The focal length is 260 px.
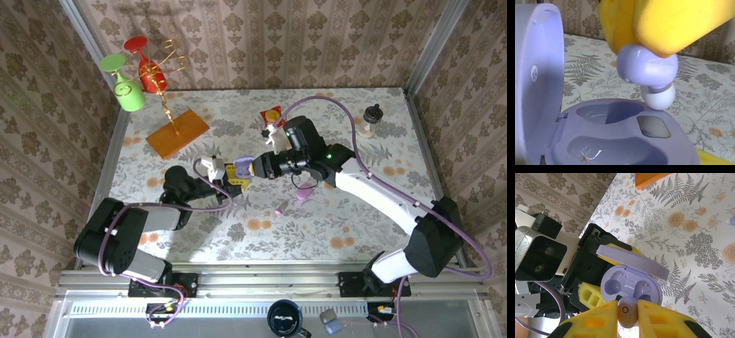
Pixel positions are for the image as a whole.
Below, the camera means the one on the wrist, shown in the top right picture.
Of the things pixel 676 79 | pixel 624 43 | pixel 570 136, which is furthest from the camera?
pixel 676 79

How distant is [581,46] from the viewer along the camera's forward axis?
690 millimetres

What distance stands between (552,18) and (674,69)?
0.041 meters

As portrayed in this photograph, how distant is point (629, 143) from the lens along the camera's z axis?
7.3 centimetres

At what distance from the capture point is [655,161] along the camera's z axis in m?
0.068

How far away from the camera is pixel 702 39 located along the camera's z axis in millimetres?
729

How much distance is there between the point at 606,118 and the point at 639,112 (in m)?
0.012

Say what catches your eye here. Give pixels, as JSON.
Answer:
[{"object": "open lilac charging case", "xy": [622, 164]}]

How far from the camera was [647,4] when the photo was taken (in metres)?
0.075

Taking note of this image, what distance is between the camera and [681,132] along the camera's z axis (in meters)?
0.078

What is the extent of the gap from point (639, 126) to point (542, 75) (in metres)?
0.035

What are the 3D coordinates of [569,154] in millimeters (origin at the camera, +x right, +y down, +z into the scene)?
(-13, 17, 63)

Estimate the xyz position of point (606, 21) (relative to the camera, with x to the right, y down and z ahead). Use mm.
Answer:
(-8, -25, 105)

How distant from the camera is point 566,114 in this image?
0.087 metres

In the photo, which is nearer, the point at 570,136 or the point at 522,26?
the point at 522,26

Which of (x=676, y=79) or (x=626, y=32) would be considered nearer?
(x=626, y=32)

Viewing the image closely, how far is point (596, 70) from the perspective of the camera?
572mm
